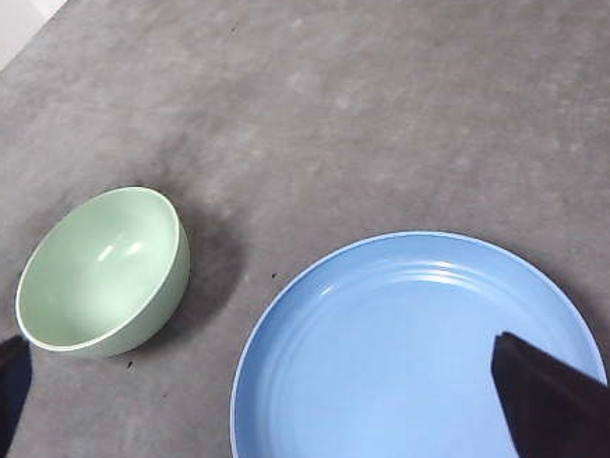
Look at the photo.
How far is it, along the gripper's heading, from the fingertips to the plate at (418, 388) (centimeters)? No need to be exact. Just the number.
19

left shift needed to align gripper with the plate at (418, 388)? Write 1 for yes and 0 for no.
0

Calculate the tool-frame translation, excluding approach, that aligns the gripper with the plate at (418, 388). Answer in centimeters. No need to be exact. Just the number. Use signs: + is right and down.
9, 15

